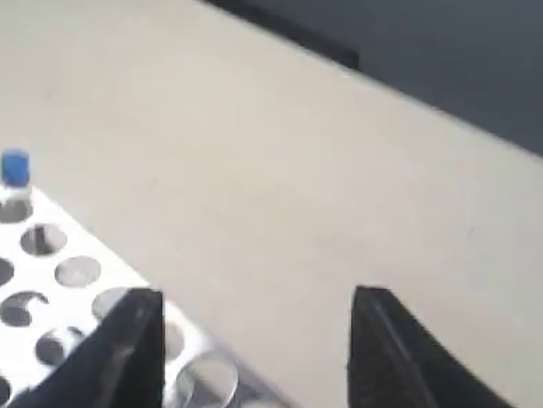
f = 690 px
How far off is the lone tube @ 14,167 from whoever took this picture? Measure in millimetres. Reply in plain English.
The range from the camera to the lone tube @ 14,167 is 292 millimetres.
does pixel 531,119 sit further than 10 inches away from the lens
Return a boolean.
true
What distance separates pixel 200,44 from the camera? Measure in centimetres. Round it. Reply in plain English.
The z-distance from the camera to pixel 200,44 is 60 centimetres.
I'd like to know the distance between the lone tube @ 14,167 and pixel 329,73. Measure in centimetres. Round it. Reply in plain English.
The distance separating the lone tube @ 14,167 and pixel 329,73 is roughly 33 centimetres.
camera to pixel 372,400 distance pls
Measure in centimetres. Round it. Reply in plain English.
The camera is separated from pixel 372,400 by 10 centimetres.
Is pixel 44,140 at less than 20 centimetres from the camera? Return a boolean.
false
